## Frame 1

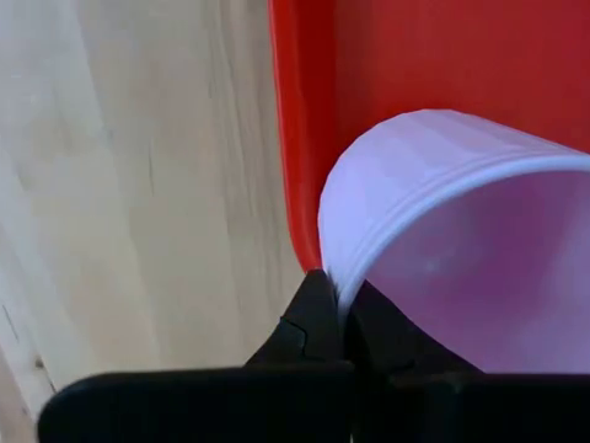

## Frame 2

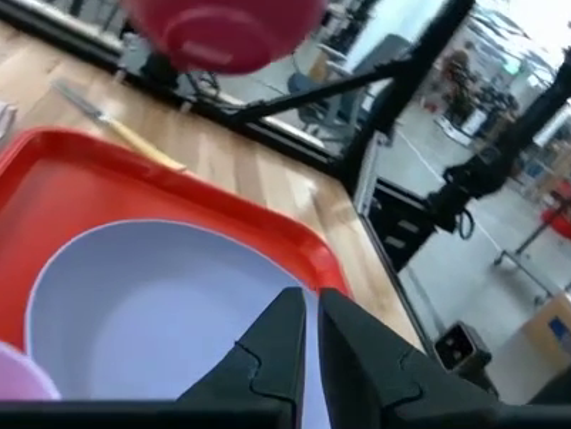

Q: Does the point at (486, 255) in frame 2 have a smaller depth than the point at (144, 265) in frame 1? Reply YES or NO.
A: NO
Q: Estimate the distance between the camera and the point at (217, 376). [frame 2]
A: 2.5 inches
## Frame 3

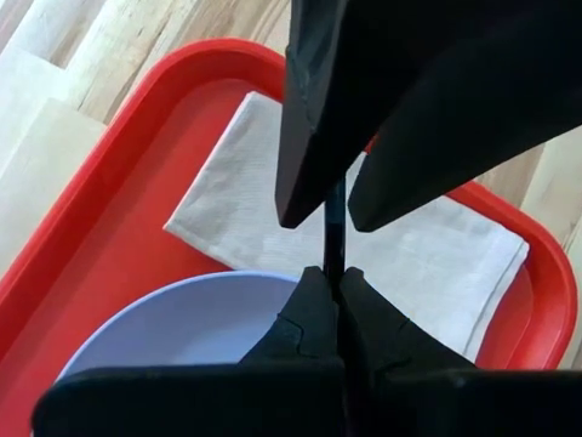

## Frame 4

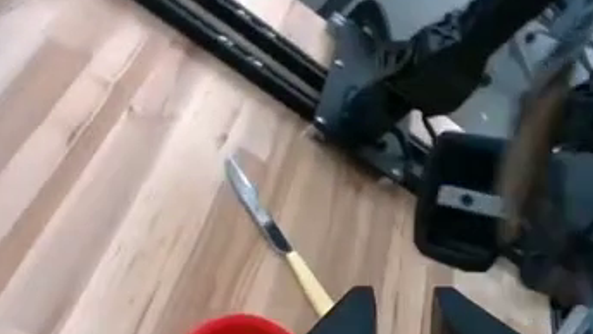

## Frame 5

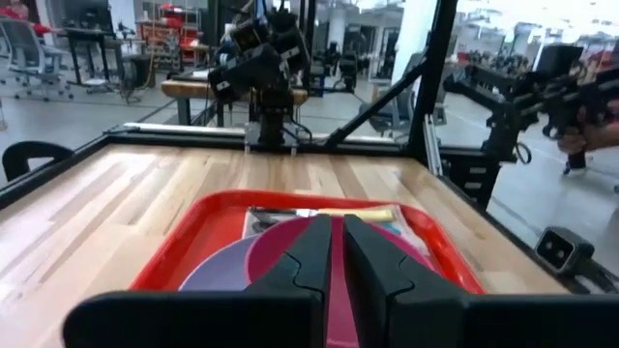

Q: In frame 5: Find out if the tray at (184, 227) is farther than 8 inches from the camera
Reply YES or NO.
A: YES
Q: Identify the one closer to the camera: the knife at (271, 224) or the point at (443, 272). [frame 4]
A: The knife at (271, 224)
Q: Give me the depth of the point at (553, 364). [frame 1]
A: 4.8 inches
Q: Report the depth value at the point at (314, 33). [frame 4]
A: 28.4 inches
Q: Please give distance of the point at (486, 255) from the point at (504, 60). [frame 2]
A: 88.7 inches
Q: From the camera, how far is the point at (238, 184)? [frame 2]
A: 24.5 inches
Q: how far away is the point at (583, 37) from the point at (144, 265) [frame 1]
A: 8.2 inches
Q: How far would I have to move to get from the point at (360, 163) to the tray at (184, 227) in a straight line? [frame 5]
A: 17.5 inches
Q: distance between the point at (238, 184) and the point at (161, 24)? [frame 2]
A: 14.4 inches
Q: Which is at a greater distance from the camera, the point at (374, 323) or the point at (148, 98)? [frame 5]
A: The point at (148, 98)
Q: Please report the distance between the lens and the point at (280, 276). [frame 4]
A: 19.8 inches
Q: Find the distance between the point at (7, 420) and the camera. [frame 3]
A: 10.2 inches
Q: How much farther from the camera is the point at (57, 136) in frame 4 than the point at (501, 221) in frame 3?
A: 6.4 inches
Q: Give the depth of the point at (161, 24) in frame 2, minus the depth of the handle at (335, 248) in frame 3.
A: 6.6 inches
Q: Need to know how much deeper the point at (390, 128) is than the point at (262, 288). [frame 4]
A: 6.0 inches
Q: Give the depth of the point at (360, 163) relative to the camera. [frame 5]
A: 28.7 inches
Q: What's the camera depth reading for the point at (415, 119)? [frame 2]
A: 194.4 inches
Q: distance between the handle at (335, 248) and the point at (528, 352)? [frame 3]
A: 10.8 inches
